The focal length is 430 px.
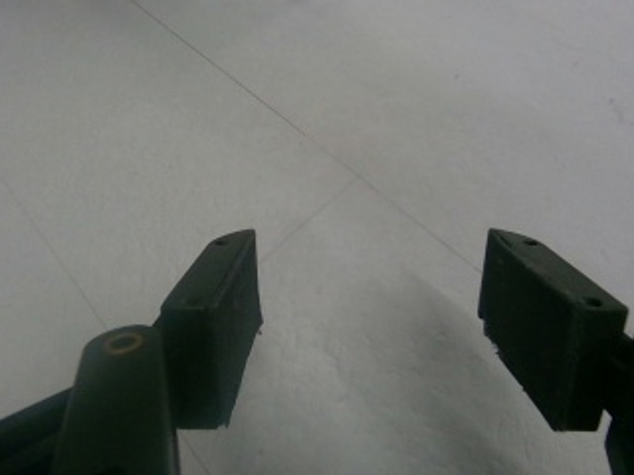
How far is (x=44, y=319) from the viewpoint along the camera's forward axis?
0.453 feet

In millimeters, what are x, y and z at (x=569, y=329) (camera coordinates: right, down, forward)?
(40, 15, 67)

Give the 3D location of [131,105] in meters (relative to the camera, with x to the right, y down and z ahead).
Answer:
(-0.076, -0.054, 0.178)

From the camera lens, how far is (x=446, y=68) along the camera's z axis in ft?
0.560

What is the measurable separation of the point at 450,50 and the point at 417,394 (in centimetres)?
13.7

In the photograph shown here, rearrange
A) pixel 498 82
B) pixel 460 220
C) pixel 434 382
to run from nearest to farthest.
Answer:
pixel 434 382 → pixel 460 220 → pixel 498 82

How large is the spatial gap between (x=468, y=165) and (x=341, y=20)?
9.2 centimetres

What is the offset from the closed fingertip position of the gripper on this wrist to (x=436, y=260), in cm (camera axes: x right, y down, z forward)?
(2.5, -0.1, 2.1)

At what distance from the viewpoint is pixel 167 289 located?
13.8 centimetres

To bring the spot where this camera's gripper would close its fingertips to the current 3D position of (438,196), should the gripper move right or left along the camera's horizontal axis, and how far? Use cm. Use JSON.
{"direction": "right", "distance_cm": 2.8}

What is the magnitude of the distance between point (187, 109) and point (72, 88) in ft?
0.187

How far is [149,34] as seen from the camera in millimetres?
199

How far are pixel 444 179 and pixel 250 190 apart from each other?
68mm

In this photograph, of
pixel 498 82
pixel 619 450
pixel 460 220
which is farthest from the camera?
pixel 498 82

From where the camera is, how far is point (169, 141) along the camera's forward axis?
167 millimetres

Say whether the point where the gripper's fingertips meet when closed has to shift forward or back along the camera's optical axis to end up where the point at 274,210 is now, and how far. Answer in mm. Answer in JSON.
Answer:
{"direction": "forward", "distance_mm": 35}

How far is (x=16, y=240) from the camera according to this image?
0.504 ft

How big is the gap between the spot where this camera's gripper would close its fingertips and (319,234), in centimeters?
3.3

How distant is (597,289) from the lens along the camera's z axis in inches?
2.73

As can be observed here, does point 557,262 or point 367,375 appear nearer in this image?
point 557,262

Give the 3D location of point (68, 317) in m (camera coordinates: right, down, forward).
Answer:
(-0.078, 0.025, 0.137)

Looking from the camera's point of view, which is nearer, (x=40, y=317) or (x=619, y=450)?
(x=619, y=450)

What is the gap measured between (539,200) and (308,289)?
82 millimetres

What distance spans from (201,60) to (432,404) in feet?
0.535

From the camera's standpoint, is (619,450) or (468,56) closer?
(619,450)

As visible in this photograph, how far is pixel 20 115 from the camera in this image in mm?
184

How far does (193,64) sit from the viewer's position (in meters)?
0.186
